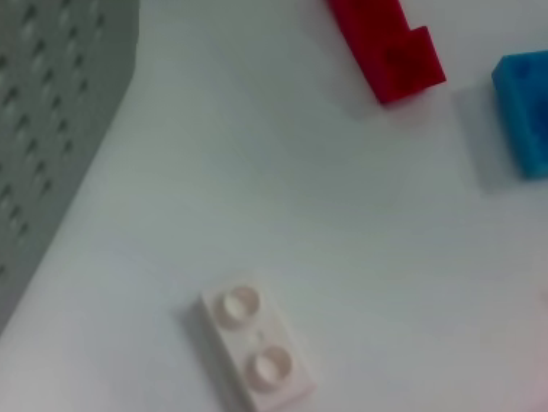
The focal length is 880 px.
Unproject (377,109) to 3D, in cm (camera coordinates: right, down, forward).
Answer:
(2.8, -2.7, 24.6)

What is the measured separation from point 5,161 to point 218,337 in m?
0.076

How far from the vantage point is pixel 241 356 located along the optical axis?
20.7 cm

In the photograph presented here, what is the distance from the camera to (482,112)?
249 mm

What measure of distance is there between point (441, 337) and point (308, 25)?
9.4 centimetres

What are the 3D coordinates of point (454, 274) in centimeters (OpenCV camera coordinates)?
(4.5, 1.7, 23.1)

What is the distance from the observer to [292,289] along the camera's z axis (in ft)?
0.738

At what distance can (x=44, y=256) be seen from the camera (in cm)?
22.1

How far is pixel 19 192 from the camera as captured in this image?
0.553ft

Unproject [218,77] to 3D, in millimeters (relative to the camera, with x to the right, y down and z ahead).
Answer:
(-15, -36, 245)

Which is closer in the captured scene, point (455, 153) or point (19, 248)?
point (19, 248)

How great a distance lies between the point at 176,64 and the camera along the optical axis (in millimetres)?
245

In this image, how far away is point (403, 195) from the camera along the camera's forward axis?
9.35 inches

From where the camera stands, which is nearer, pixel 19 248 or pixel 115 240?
pixel 19 248

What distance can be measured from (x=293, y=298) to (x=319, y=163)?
1.50 inches

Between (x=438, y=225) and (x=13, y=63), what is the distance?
130mm

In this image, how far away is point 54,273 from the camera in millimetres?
220

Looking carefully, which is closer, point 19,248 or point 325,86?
point 19,248

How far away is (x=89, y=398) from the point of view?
210 millimetres

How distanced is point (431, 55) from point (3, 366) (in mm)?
136

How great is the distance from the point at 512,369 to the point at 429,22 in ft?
0.325
